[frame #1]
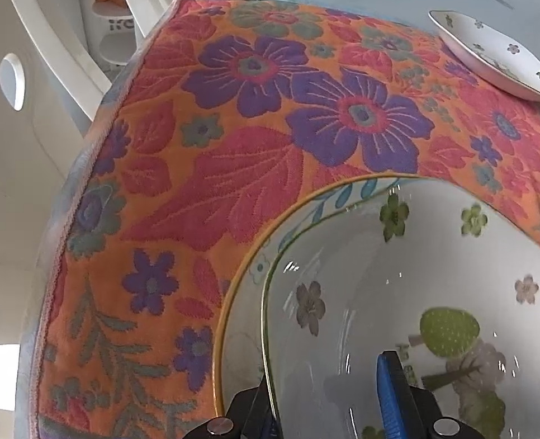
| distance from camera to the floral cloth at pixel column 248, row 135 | 21.3 cm |
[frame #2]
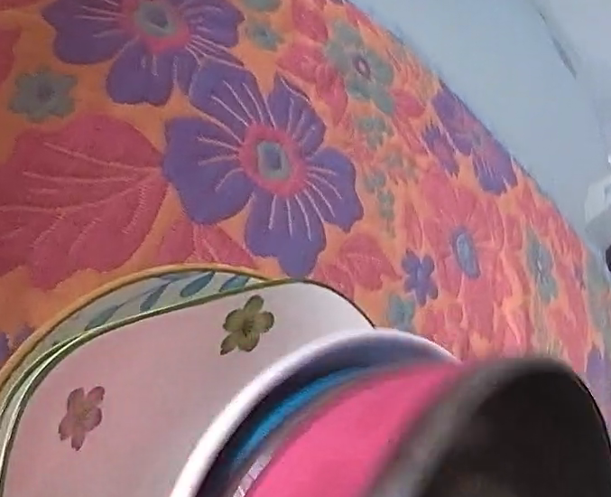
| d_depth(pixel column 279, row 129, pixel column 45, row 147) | 8.9 cm |
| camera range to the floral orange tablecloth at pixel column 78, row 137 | 20.7 cm |
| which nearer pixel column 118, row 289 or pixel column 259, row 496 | Pixel column 259, row 496 |
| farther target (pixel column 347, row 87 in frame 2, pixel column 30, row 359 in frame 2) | Pixel column 347, row 87 in frame 2 |
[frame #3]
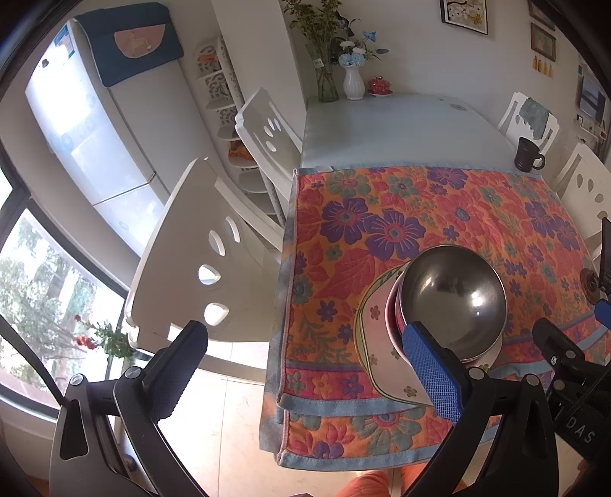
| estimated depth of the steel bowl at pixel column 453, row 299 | 20.5 cm |
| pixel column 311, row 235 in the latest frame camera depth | 41.1 cm |
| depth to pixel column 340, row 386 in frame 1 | 11.0 cm |
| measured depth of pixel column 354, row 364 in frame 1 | 11.8 cm |
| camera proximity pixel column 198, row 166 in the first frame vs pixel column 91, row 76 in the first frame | Pixel column 198, row 166 in the first frame |
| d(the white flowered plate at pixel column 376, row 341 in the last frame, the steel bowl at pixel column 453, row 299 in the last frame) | 10.1 cm |
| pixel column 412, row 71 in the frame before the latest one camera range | 41.9 cm |
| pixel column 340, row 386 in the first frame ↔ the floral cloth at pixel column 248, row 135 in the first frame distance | 15.7 cm |
